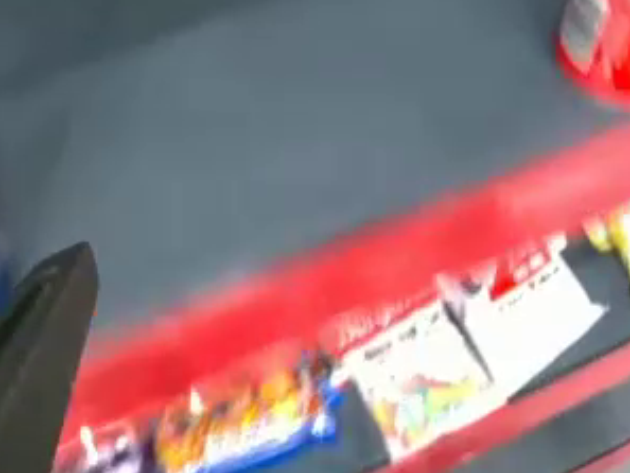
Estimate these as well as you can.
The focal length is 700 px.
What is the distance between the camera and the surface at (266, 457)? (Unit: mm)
Close to 609 mm.
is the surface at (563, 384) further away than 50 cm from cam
yes
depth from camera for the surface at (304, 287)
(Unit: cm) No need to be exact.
About 27 cm from the camera.
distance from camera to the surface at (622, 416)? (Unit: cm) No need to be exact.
The surface at (622, 416) sits about 104 cm away.
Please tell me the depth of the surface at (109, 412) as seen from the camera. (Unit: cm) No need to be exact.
Close to 27 cm.
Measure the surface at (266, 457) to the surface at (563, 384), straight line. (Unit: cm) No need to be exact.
Looks like 30 cm.
